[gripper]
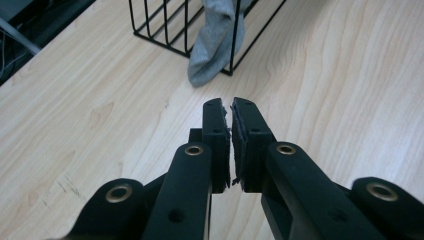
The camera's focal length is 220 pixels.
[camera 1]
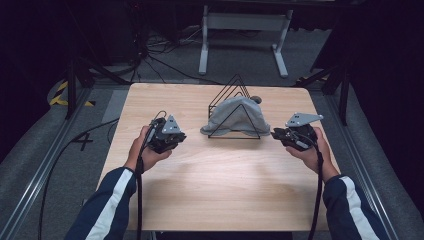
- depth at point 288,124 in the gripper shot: 20.1 centimetres
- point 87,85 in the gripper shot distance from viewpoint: 27.5 centimetres
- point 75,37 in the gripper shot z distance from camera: 32.6 centimetres
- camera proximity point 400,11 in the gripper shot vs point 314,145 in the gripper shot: point 314,145 in the gripper shot
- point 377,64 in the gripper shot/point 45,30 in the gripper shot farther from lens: point 45,30 in the gripper shot
